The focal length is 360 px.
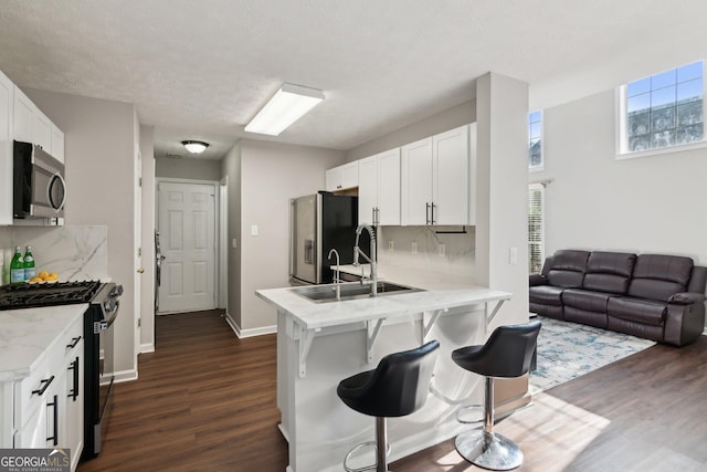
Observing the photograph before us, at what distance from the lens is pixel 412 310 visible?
1950 millimetres

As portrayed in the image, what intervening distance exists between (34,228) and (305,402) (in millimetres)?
2543

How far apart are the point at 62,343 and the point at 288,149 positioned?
351 cm

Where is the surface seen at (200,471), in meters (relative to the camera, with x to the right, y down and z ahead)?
(-0.84, 1.29, 1.99)

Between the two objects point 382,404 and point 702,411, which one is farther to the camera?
point 702,411

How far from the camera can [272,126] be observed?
11.9 feet

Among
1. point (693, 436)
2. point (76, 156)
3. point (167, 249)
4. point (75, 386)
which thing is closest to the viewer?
point (75, 386)

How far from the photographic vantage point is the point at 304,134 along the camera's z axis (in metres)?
4.25

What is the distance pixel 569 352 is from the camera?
3.85 meters

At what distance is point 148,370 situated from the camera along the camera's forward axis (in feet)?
11.1

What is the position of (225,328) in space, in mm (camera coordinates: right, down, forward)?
(-1685, 1226, 4809)

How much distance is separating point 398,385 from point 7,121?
2396mm

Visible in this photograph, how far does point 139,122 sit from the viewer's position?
3684mm

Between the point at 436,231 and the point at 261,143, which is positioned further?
the point at 261,143

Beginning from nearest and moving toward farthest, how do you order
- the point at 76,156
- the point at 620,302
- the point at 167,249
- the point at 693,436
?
1. the point at 693,436
2. the point at 76,156
3. the point at 620,302
4. the point at 167,249

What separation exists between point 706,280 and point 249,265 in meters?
5.43

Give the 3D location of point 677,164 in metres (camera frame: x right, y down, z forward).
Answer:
(4.10, -0.91, 4.61)

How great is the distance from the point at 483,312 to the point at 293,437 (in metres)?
1.44

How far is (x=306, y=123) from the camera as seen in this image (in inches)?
150

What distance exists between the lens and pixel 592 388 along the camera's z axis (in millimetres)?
2996

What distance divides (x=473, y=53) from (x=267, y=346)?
3.43 metres

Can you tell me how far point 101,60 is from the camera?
2371 millimetres

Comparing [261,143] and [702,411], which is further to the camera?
[261,143]
